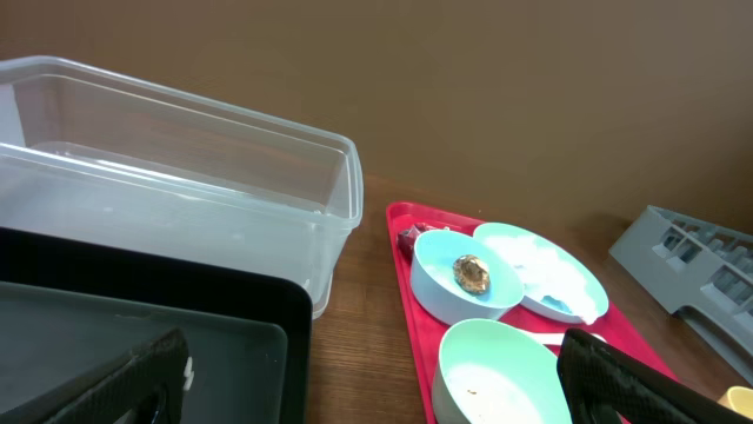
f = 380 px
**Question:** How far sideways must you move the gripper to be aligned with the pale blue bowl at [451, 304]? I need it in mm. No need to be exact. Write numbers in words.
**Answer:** Sixty-eight millimetres to the right

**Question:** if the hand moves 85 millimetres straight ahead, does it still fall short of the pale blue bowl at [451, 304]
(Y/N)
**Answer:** Y

